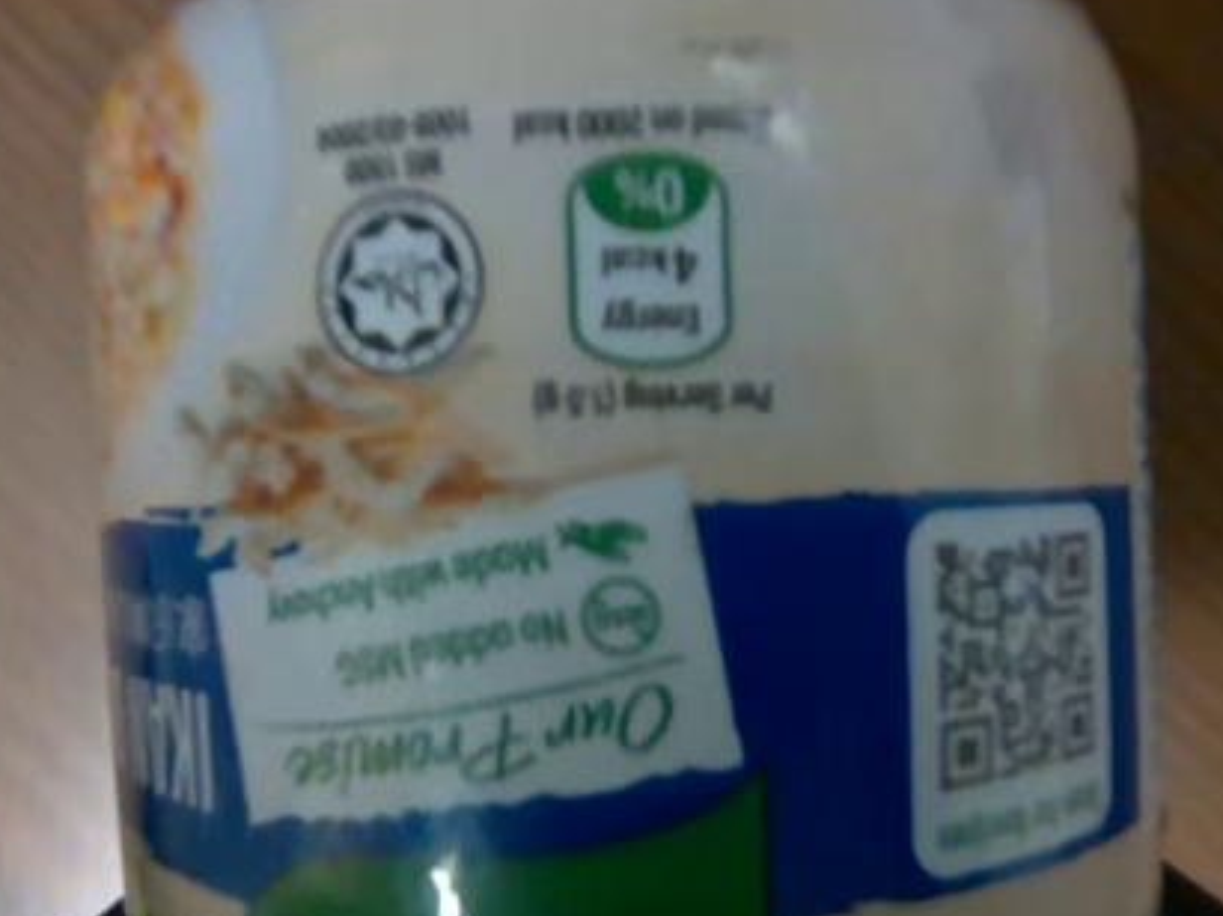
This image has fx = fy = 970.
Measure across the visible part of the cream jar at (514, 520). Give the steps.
Real size ≈ 6.9 cm
Edge pixels: (105, 520), (1147, 520)
Size in the image = 1147 − 105 = 1042 px
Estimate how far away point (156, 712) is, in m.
0.060
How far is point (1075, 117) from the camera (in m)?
0.061
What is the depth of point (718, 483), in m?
0.051
